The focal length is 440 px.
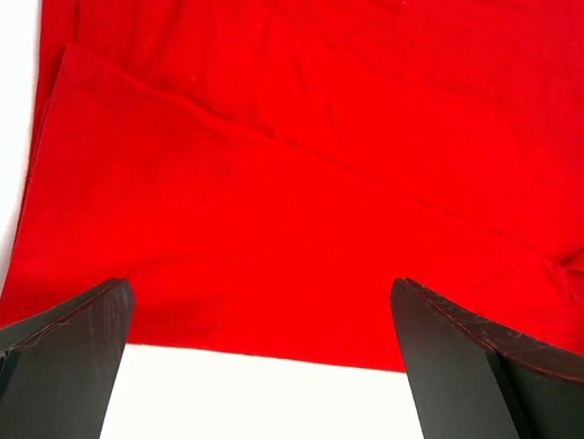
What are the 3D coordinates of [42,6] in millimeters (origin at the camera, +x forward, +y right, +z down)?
(200, -115, -98)

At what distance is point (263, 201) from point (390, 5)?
0.149 metres

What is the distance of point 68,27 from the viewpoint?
0.671 ft

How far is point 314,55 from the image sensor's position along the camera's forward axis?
0.259 metres

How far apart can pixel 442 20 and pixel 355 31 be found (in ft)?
0.227

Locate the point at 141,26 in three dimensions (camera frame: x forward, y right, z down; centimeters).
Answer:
(21.8, -7.5, -9.5)

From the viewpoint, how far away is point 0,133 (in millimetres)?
194

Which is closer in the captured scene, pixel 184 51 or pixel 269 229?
pixel 184 51

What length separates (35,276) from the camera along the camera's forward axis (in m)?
0.199

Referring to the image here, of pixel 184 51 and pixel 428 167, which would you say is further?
pixel 428 167

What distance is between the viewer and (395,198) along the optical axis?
0.938ft

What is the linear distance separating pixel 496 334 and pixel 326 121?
0.190 metres

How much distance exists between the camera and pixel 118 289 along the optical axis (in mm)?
136

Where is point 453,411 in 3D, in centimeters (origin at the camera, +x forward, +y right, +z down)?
(10.0, 3.7, 4.4)

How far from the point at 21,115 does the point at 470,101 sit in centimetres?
27.4

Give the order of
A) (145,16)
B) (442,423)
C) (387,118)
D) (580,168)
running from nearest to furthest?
(442,423), (145,16), (387,118), (580,168)

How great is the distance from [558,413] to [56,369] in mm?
99

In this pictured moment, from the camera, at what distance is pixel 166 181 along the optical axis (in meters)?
0.225

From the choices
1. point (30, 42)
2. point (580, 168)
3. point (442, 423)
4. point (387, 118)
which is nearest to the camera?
point (442, 423)

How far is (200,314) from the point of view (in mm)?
234

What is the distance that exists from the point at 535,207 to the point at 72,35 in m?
0.329

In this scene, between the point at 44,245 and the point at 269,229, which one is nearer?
the point at 44,245

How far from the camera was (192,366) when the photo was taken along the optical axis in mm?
234
